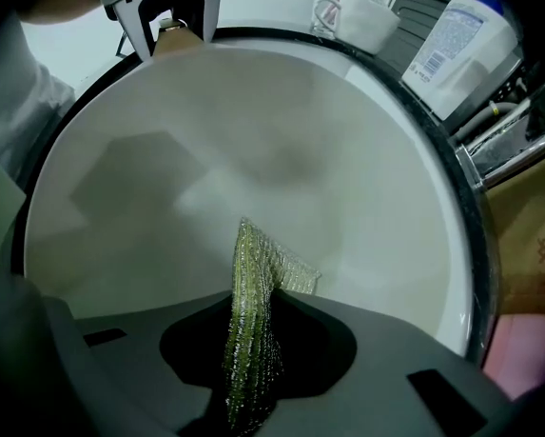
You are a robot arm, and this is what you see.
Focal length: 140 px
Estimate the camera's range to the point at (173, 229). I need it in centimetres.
It's about 12 cm away.
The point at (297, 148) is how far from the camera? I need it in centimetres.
Estimated at 15 cm.
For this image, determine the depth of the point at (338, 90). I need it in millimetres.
105 mm.
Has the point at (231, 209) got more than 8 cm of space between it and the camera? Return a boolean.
true
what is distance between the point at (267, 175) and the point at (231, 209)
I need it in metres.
About 0.05 m.
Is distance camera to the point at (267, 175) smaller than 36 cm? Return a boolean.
true
